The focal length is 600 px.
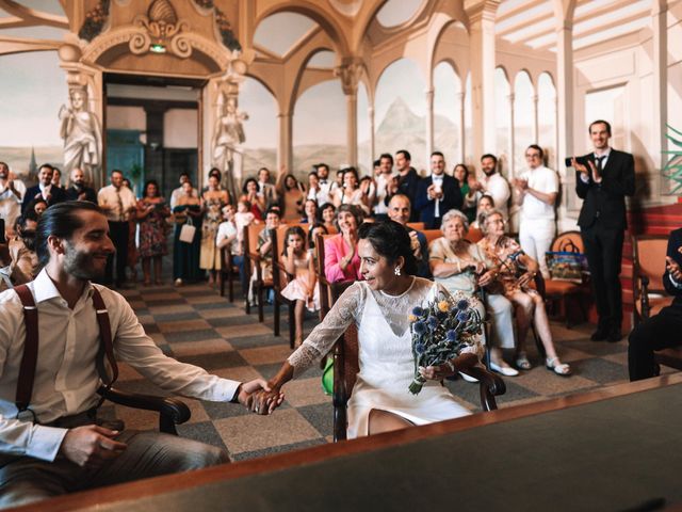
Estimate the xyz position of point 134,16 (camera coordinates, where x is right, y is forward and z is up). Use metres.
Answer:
(-3.35, 9.71, 3.89)

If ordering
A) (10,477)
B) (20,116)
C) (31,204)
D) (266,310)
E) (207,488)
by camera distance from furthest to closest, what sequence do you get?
(20,116), (266,310), (31,204), (10,477), (207,488)

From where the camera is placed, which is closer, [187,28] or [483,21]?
[483,21]

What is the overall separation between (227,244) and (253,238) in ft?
3.31

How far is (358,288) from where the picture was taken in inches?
91.3

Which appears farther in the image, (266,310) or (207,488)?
(266,310)

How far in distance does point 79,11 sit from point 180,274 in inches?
174

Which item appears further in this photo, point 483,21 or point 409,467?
point 483,21

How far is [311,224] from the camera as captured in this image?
251 inches

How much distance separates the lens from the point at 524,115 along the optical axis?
7168 mm

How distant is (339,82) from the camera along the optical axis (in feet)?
37.1

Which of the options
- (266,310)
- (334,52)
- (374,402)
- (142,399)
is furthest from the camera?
(334,52)

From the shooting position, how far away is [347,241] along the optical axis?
462 centimetres

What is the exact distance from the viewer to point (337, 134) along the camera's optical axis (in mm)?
11367

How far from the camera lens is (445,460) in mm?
1132

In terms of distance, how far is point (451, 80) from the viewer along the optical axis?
8.45 meters

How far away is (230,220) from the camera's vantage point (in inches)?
327

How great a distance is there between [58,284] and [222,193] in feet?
25.3

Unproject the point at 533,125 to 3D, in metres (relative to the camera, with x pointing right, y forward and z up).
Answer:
(2.27, 7.04, 1.54)

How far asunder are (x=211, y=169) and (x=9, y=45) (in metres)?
3.55

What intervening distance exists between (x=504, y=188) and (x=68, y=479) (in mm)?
6120

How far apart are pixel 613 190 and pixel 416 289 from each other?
3.70m

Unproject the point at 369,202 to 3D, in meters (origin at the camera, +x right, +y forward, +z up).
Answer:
(0.34, 7.27, 0.66)
